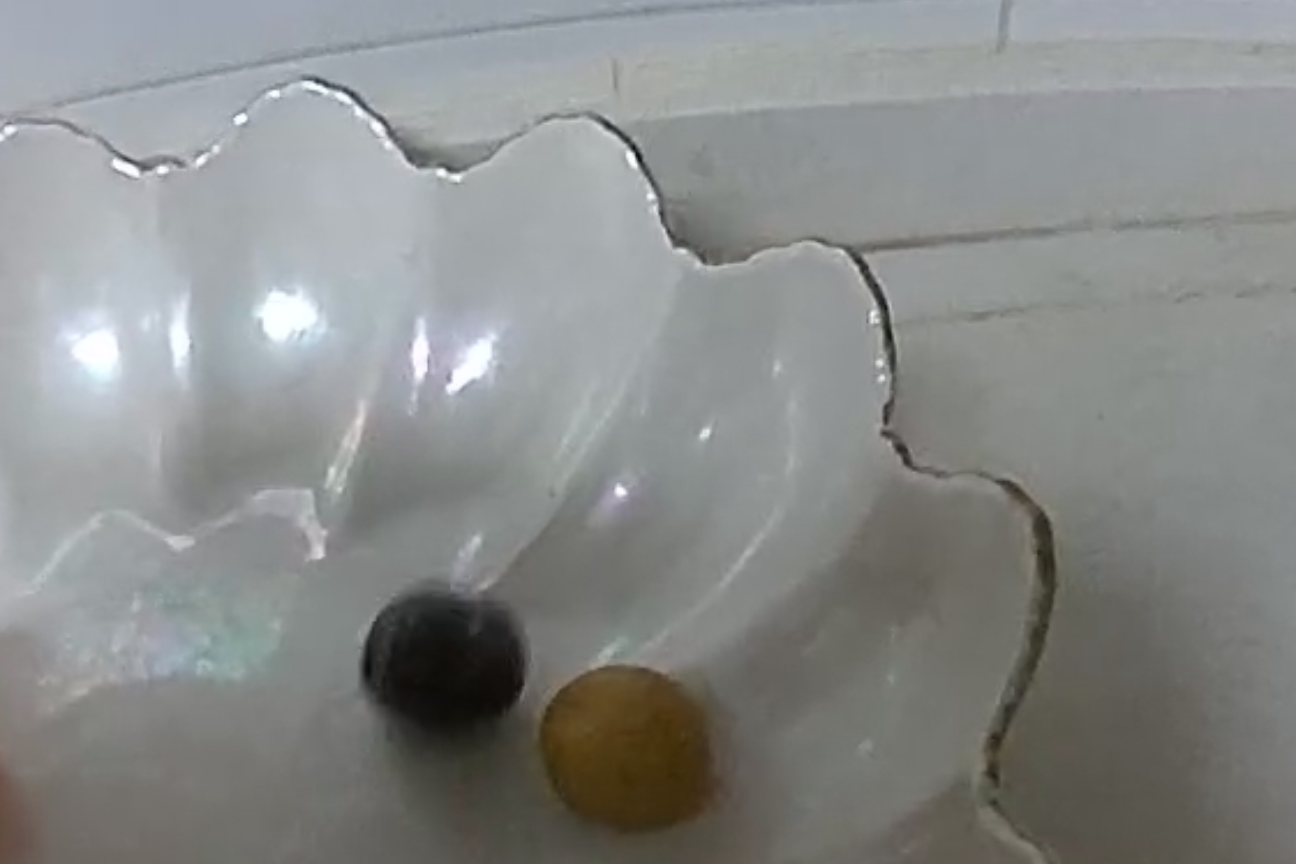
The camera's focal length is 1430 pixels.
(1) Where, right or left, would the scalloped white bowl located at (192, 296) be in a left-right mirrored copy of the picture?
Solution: right
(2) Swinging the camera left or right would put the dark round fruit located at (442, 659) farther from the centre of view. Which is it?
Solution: right
